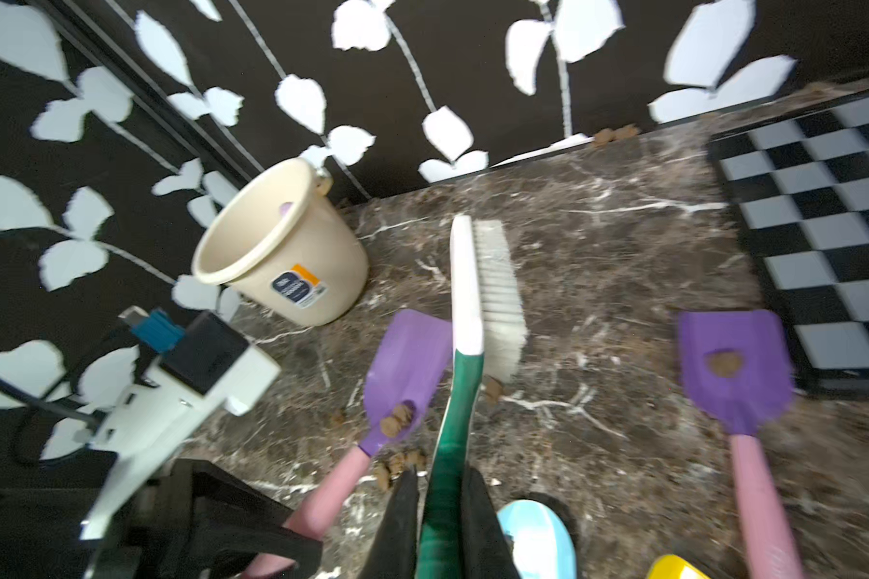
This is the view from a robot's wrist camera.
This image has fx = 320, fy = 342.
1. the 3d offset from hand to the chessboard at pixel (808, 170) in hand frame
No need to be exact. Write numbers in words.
Thirty-five centimetres right; five centimetres up; twenty-seven centimetres forward.
